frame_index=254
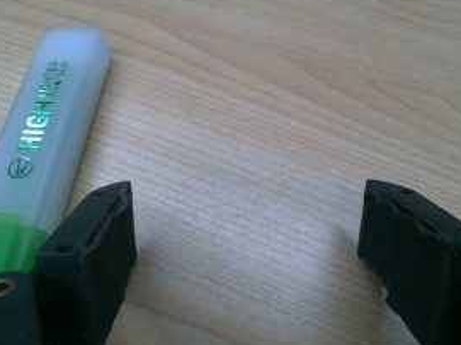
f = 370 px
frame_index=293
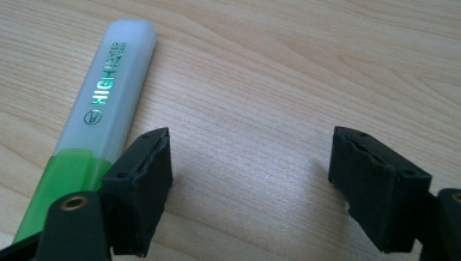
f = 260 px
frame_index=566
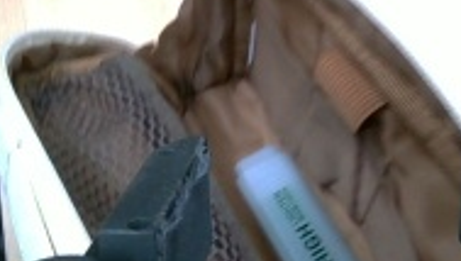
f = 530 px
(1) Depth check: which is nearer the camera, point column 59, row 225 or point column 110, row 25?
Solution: point column 59, row 225
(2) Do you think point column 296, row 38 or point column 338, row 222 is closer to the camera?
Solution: point column 296, row 38
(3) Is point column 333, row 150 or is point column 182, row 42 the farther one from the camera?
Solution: point column 182, row 42
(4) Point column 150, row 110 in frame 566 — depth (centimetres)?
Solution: ~18.7 cm
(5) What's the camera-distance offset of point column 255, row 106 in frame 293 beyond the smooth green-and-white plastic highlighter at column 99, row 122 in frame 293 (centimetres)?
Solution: ~2.1 cm
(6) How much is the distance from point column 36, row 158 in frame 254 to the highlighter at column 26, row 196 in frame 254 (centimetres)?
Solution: ~1.2 cm
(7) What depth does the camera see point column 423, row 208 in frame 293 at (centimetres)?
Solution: ~6.2 cm
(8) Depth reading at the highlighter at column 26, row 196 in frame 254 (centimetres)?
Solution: ~9.8 cm
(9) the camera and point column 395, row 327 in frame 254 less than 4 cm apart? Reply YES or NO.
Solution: NO
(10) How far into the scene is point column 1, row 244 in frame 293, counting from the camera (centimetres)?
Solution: ~9.3 cm
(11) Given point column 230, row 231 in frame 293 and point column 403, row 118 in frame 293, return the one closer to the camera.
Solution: point column 230, row 231 in frame 293
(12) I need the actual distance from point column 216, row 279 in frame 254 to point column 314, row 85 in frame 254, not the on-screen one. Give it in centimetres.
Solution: ~8.2 cm
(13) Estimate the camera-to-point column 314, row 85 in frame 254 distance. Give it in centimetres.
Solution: ~14.2 cm
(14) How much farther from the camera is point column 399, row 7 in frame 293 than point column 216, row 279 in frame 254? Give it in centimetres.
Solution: 5.9 cm
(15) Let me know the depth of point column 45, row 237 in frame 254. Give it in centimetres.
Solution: ~9.7 cm
